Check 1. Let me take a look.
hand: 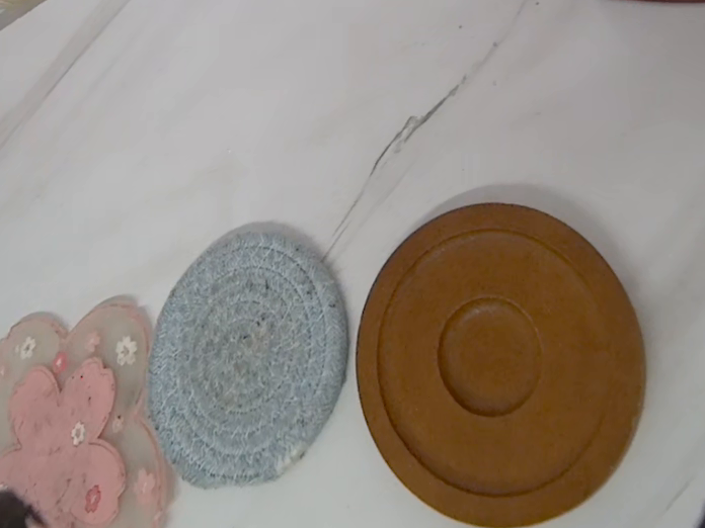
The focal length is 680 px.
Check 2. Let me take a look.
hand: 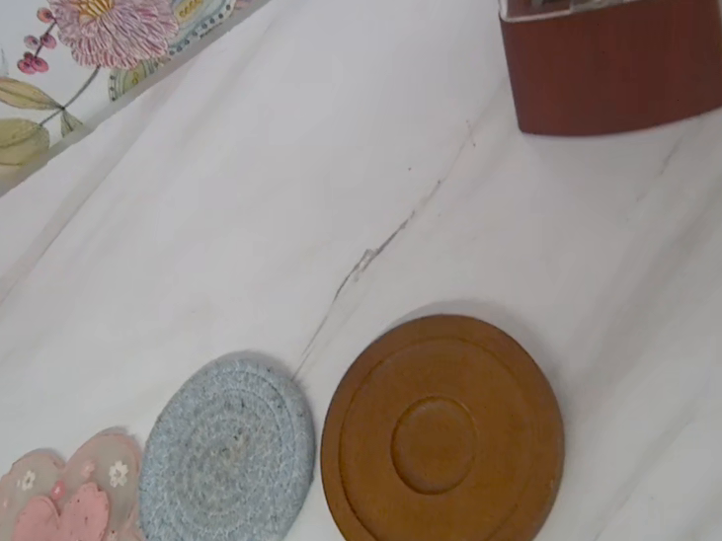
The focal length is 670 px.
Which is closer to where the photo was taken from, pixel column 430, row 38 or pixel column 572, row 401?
pixel column 572, row 401
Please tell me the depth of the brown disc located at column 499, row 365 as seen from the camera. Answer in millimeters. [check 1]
262 millimetres
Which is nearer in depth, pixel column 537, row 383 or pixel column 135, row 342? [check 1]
pixel column 537, row 383
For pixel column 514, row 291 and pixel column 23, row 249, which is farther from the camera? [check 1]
pixel column 23, row 249
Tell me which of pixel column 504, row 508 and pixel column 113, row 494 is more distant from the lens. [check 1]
pixel column 113, row 494
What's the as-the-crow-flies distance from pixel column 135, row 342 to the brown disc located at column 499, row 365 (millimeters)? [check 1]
188 millimetres
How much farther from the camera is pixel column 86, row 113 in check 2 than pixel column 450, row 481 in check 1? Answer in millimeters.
292 millimetres
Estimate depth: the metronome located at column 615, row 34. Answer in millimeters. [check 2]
268 millimetres
